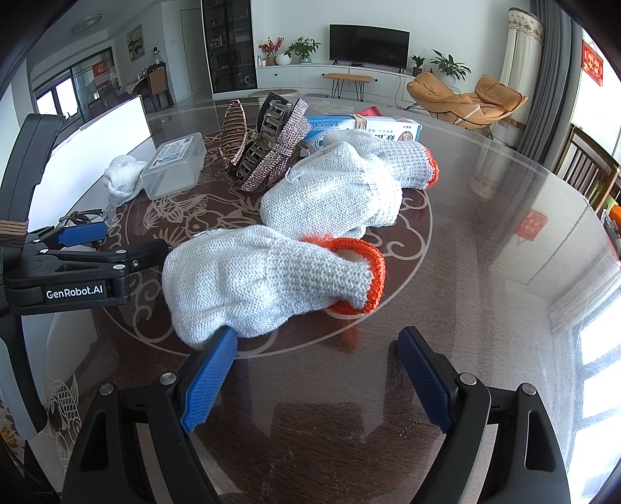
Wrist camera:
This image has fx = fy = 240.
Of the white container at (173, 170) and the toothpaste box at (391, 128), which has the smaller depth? The white container.
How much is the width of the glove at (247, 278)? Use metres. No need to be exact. 0.05 m.
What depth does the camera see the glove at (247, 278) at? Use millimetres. 96 mm.
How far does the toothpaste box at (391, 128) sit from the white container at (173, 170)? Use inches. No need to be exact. 9 in.
